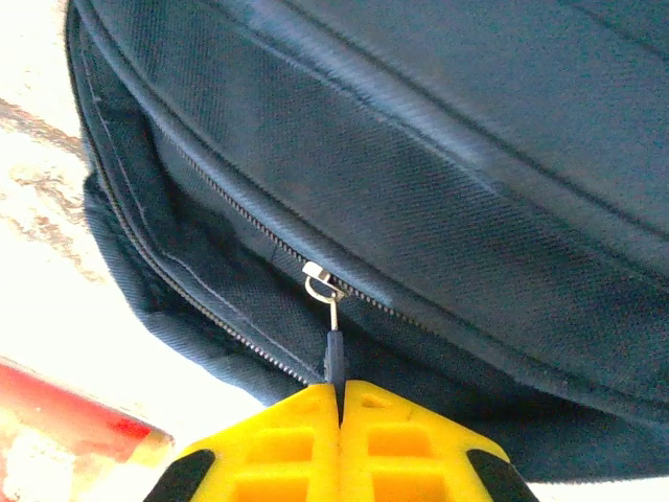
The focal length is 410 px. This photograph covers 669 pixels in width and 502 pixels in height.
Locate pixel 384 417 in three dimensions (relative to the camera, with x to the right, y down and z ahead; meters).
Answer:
(0.009, 0.030, 0.074)

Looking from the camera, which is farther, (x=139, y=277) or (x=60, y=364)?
(x=60, y=364)

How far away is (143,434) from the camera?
0.20m

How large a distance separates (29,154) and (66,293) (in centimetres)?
8.7

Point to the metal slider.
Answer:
[322,281]

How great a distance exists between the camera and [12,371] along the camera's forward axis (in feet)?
0.71

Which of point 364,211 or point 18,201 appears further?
point 18,201

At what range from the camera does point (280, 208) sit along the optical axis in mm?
87

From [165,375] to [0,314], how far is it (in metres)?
0.11

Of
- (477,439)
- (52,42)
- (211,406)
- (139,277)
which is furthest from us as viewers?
(52,42)

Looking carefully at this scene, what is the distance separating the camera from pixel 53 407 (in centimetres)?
21.1

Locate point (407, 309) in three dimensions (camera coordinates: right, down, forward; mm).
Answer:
(14, 12, 84)

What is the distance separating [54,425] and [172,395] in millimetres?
68

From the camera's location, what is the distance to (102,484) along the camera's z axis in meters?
0.20

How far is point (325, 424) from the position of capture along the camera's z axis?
0.236ft

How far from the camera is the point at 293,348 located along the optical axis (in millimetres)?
117

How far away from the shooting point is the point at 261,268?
127 millimetres

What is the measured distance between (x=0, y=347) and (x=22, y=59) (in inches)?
6.70
